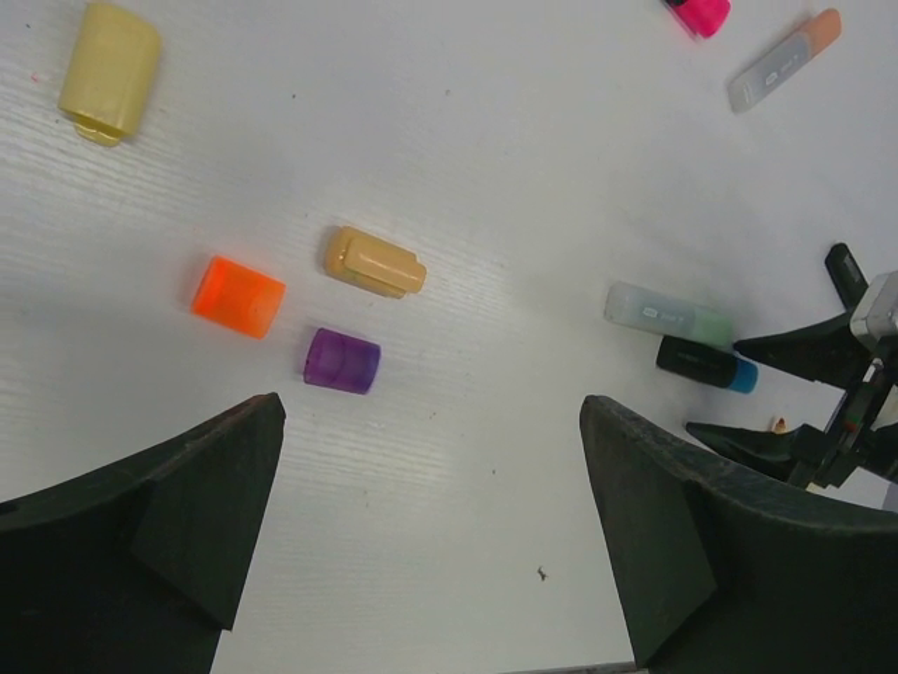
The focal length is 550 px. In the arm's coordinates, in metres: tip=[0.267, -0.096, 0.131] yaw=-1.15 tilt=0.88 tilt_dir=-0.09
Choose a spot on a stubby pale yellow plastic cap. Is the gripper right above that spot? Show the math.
Stubby pale yellow plastic cap: at (114, 62)
Going straight down, the gripper lands at: (310, 347)
Error right in the picture ≈ -0.067 m
Error up in the picture ≈ 0.107 m
Picture right, in the arm's axes = (cos(yaw), sin(yaw)) = (cos(-1.15), sin(-1.15)) = (0.408, -0.913)
Picture up, in the arm's axes = (-sin(yaw), cos(yaw)) = (0.913, 0.408)
Move = error right × picture right + error up × picture up = -0.067 × (0.408, -0.913) + 0.107 × (0.913, 0.408) = (0.070, 0.105) m
New position = tip + move = (0.267, -0.096) + (0.070, 0.105) = (0.337, 0.009) m
Distance to move = √(0.070² + 0.105²) = 0.126 m
Lined up (within 0.02 m)? 0.126 ≥ 0.02, so no
